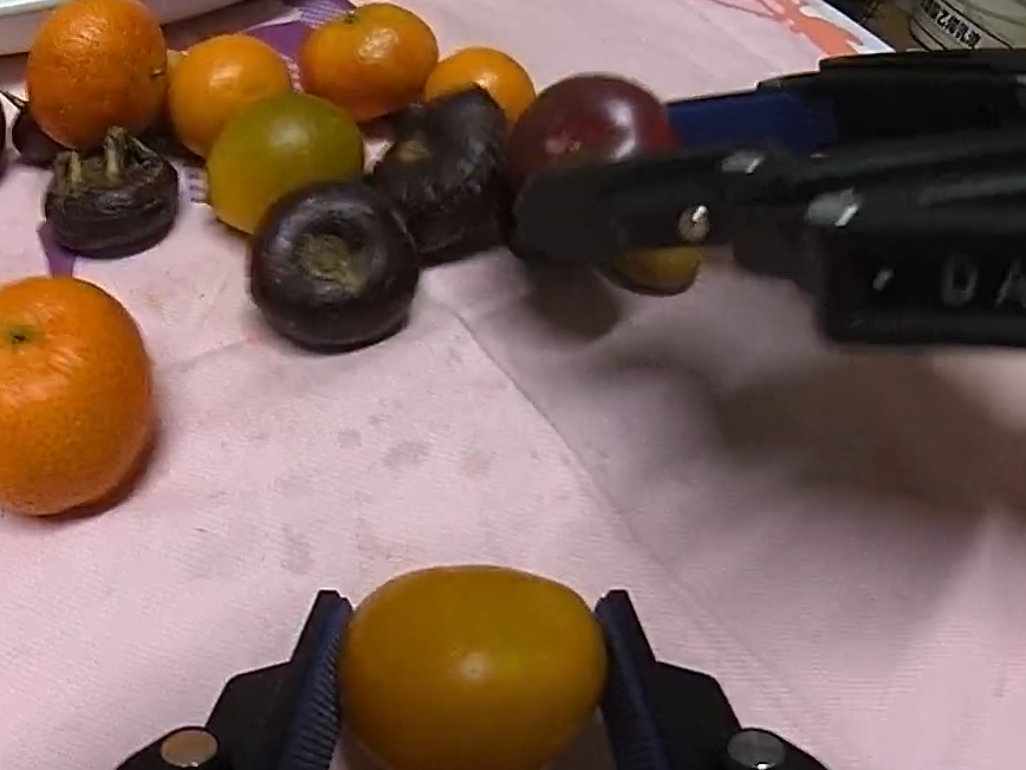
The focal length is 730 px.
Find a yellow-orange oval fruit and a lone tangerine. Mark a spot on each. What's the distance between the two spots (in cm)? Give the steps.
Yellow-orange oval fruit: at (471, 677), depth ~ 9.2 cm
Lone tangerine: at (43, 395), depth ~ 10.6 cm
Difference across the image ~ 8.1 cm
Depth difference = 10.6 - 9.2 = 1.4 cm
Distance = sqrt(difference across the image**2 + depth difference**2) = sqrt(8.1**2 + 1.4**2) = 8.2 cm
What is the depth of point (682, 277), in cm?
18.8
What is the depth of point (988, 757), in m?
0.125
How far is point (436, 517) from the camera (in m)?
0.141
